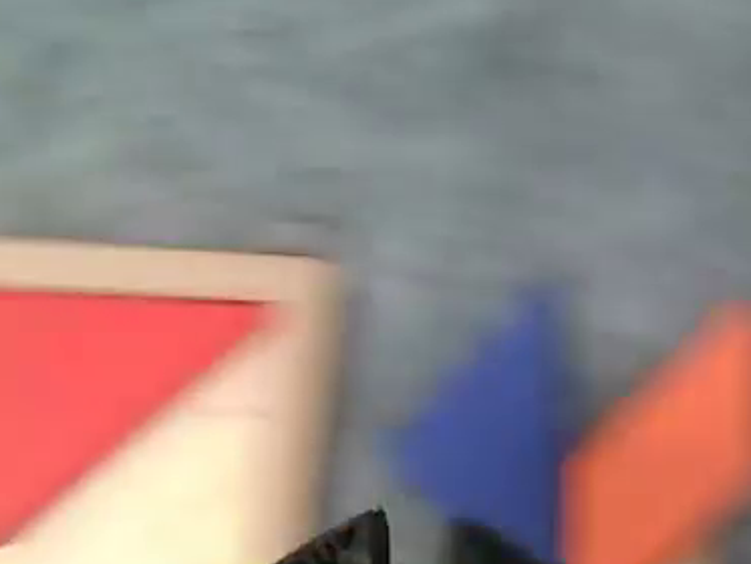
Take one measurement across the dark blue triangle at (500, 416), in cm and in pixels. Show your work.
Real size: about 3.0 cm
Opposite edges: (425, 405), (570, 428)
Size in pixels = sqrt((570 - 425)^2 + (428 - 405)^2) = 147 px
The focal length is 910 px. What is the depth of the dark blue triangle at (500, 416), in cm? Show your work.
Depth = focal length * real size / size in pixels = 910 * 3.0 / 147 = 18.6 cm
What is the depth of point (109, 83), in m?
0.194
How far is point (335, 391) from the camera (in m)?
0.186
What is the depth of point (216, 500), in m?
0.180
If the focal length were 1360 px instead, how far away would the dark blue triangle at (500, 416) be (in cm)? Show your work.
Depth = focal length * real size / size in pixels = 1360 * 3.0 / 147 = 27.8 cm
